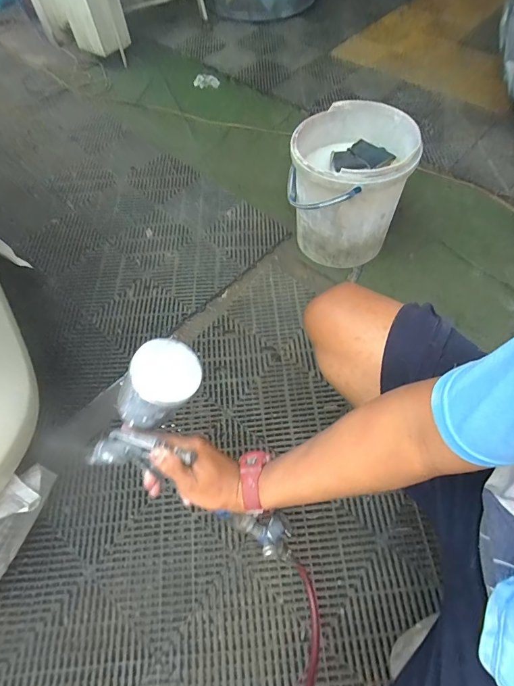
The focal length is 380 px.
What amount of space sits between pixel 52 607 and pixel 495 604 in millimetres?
761

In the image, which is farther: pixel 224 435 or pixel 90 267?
pixel 90 267

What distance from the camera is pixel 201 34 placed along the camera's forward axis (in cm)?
165.9

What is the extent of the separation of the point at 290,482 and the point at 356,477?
80mm

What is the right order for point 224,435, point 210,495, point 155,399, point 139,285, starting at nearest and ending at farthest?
point 155,399
point 210,495
point 224,435
point 139,285

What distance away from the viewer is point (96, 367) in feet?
3.148

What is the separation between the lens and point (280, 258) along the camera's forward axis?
1.088m

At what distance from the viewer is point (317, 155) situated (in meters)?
1.014

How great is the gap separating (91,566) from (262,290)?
72.6 cm

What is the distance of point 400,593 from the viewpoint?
686 millimetres

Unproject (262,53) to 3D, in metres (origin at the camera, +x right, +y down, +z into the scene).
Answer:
(0.023, -1.256, 1.631)

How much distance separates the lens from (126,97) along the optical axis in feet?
5.552

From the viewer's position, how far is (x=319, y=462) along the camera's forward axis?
0.418 m

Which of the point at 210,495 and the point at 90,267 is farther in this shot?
the point at 90,267

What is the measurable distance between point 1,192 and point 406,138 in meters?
1.270

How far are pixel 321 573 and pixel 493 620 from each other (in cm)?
45.8

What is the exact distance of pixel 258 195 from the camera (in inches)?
49.71

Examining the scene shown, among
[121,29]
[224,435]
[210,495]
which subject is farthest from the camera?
[121,29]

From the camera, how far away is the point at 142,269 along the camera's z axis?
1.108m

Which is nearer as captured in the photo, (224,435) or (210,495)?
(210,495)

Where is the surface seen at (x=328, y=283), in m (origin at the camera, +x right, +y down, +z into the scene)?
(0.200, -0.167, 1.061)

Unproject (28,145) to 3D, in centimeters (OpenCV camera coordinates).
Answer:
(-84.7, -73.0, 139.9)

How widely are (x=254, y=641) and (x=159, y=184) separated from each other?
4.118 feet
